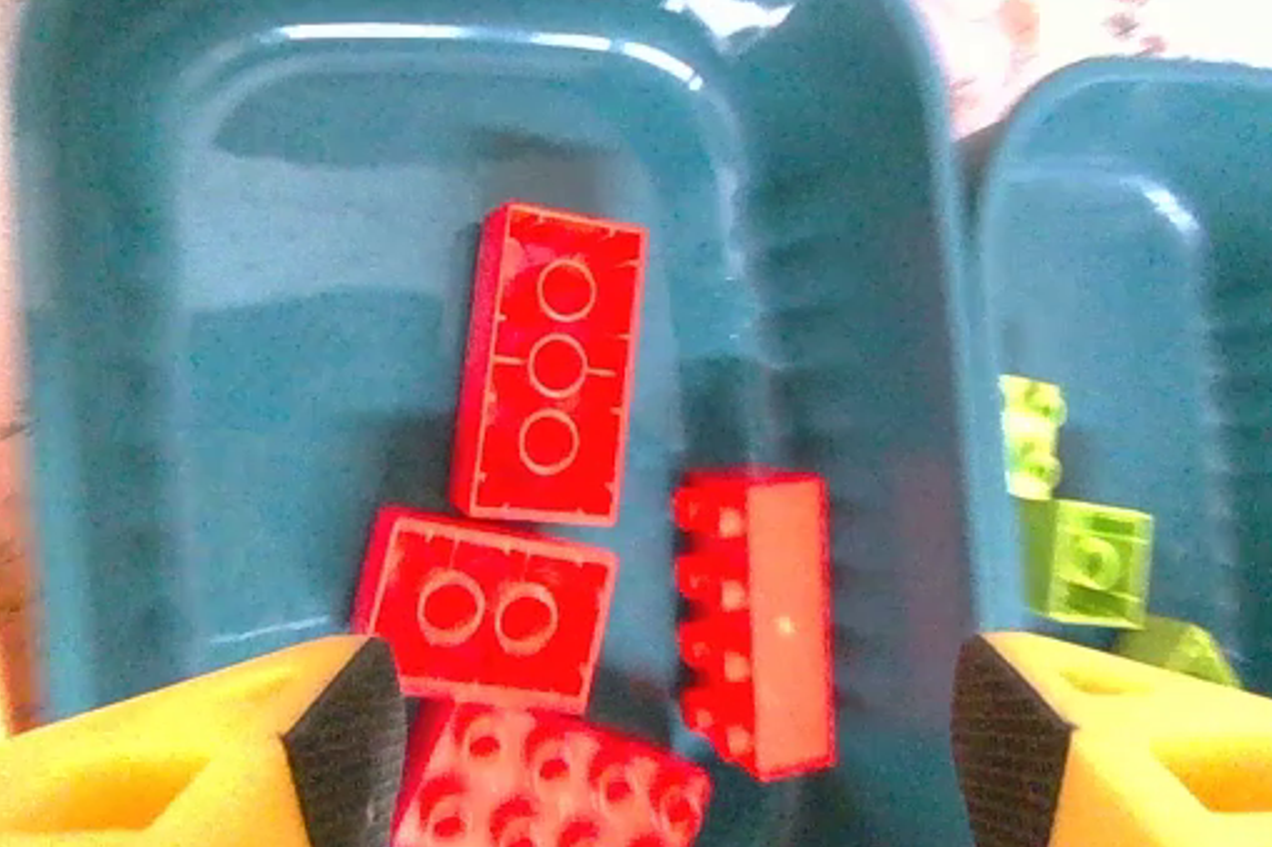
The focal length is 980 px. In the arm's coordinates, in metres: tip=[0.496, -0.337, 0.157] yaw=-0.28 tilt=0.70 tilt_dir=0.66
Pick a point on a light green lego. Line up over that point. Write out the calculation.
Light green lego: at (1085, 553)
Where the gripper would land: (427, 549)
Offset right in the image ≈ 0.180 m
Offset up in the image ≈ -0.014 m
Image right, in the arm's axes = (cos(yaw), sin(yaw)) = (cos(-0.28), sin(-0.28)) = (0.961, -0.276)
Image up, in the arm's axes = (-sin(yaw), cos(yaw)) = (0.276, 0.961)
Move = offset right × image right + offset up × image up = 0.180 × (0.961, -0.276) + (-0.014) × (0.276, 0.961) = (0.169, -0.063) m
Target = tip + move = (0.496, -0.337) + (0.169, -0.063) = (0.665, -0.400) m
Length of the move = √(0.169² + (-0.063)²) = 0.180 m
Lined up before the move (within 0.02 m)? 0.180 ≥ 0.02, so no
